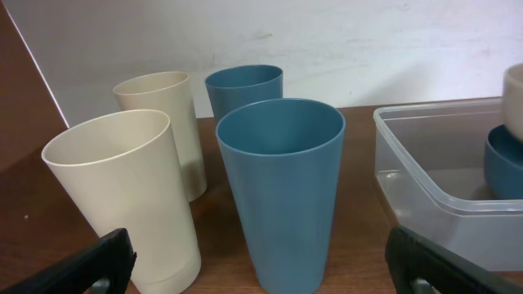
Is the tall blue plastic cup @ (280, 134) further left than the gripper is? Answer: no
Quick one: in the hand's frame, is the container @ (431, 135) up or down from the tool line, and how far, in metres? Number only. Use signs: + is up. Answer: -0.069
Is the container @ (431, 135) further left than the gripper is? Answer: no
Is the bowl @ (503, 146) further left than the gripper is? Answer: no
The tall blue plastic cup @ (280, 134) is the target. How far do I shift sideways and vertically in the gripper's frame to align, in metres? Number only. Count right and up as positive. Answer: (0.017, -0.023)
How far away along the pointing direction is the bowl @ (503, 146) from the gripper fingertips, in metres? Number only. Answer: 0.193
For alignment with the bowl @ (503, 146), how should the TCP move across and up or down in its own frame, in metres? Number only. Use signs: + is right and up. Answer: (0.269, -0.055)
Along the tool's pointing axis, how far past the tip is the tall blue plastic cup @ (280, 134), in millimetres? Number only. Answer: 151
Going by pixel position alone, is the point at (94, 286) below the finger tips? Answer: yes
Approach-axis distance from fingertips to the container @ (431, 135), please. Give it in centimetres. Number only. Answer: 25.6
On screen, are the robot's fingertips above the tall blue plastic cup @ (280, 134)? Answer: no
